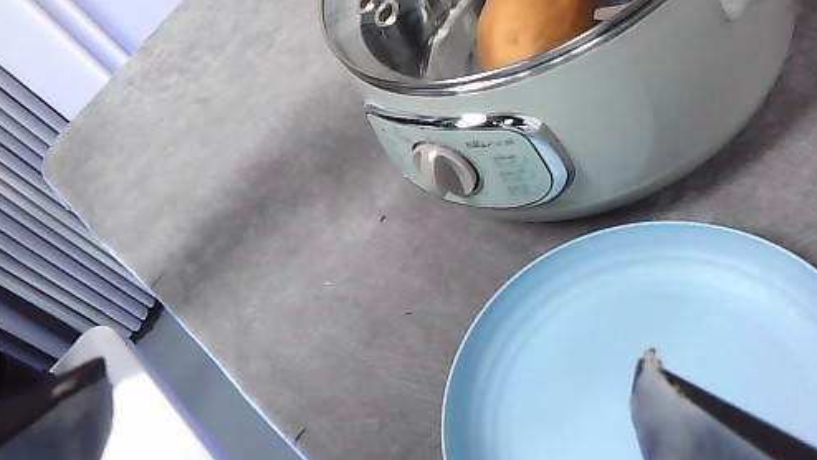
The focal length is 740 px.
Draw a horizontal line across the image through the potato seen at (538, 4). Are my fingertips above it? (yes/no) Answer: no
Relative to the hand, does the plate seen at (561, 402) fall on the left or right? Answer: right
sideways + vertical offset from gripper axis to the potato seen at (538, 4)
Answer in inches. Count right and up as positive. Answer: [+3.5, +1.7]
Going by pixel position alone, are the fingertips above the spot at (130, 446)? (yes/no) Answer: yes
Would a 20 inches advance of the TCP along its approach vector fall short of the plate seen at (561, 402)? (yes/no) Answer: no
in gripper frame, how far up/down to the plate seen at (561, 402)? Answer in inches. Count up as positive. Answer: -5.8
